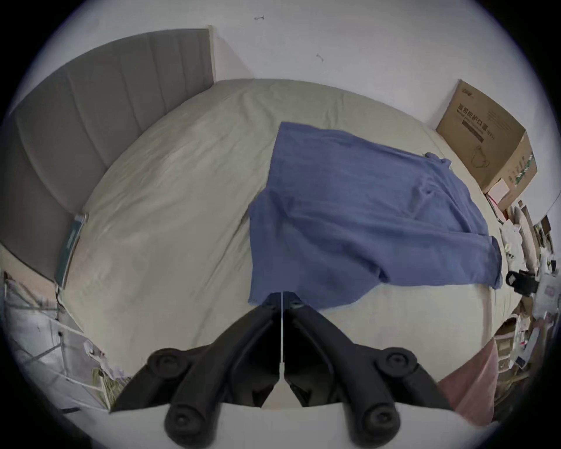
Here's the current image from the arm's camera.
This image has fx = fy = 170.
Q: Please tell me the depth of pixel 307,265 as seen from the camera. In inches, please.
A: 6.9 inches
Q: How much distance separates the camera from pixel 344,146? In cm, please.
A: 31.5 centimetres
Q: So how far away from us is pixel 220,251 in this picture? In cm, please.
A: 18.0 centimetres
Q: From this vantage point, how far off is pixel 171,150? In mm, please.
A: 281 millimetres
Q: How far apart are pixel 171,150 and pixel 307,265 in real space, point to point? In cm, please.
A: 34.5 centimetres
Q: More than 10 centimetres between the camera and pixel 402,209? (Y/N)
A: Y
